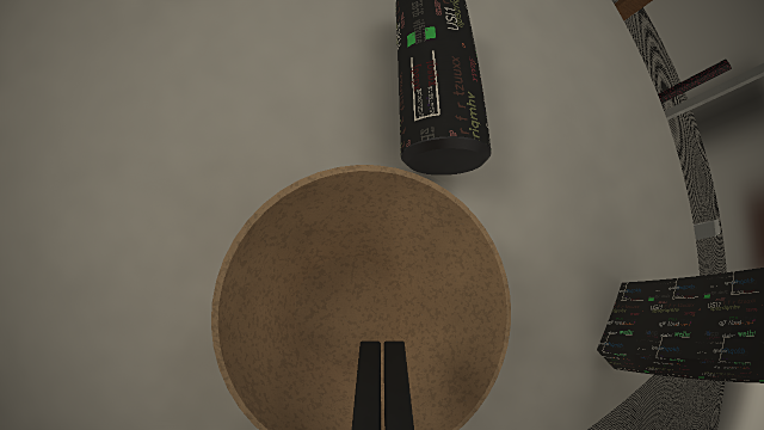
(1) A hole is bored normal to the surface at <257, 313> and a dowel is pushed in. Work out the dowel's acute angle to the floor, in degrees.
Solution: 31
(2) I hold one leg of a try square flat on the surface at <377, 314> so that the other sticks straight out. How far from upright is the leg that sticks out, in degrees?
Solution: 0
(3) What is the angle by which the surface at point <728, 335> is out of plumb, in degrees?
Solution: 0
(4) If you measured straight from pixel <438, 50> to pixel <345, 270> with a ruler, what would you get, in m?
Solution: 0.136
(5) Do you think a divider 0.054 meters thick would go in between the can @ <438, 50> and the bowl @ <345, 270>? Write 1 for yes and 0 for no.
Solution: 0
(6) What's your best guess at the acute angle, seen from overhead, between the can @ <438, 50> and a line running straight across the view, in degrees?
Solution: 90
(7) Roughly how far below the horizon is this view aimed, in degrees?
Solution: 69
